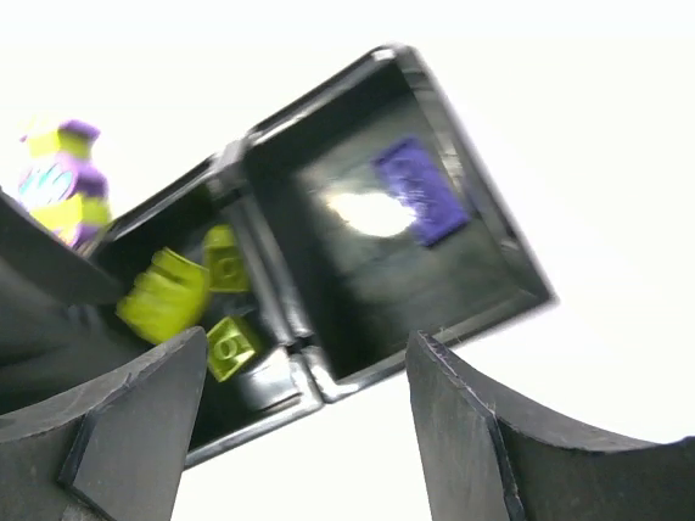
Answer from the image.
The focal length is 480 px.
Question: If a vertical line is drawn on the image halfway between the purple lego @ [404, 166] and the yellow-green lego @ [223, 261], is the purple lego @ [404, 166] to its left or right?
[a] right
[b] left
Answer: [a] right

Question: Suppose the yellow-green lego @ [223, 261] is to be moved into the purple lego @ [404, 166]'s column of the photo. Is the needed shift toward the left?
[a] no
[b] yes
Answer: [a] no

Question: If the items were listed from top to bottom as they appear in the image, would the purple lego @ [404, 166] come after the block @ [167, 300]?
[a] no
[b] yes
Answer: [a] no

